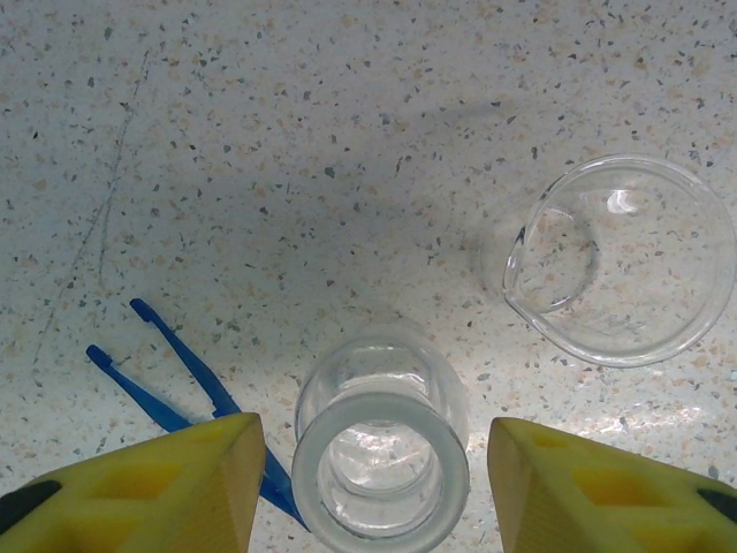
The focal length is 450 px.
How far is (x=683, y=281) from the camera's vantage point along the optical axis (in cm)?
15.7

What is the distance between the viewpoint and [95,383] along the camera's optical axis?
0.170 metres

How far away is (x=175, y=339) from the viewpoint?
0.163 m

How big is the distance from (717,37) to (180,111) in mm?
191

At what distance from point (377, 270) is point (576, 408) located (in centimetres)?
8.8

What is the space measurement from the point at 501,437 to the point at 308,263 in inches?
3.88

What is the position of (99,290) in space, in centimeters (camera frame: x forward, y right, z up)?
(16.8, -10.1, -0.6)

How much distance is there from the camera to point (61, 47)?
0.538 ft

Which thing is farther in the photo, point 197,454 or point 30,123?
point 30,123

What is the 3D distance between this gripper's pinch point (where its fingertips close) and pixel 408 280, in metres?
0.077

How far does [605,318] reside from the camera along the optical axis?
159mm

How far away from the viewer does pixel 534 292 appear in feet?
0.525

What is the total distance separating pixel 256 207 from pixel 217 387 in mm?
68

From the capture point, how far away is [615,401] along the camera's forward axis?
0.526 ft

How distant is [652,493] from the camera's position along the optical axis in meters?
0.063

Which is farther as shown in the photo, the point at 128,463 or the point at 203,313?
the point at 203,313

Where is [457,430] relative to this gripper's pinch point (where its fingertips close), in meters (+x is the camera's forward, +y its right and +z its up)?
(0.070, 0.031, -0.022)

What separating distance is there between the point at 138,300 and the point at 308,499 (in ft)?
0.365

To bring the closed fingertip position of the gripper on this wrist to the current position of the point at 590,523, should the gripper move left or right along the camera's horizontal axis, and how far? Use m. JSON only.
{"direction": "right", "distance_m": 0.026}

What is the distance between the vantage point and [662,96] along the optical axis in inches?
6.09

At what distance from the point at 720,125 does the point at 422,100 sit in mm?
104

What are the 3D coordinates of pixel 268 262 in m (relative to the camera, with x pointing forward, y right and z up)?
(0.164, -0.036, 0.005)

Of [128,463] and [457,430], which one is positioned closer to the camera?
[128,463]

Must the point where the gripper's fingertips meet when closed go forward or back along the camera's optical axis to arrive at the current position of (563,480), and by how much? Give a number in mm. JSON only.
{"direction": "back", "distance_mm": 28}

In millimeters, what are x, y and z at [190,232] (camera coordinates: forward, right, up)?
(165, -66, 16)
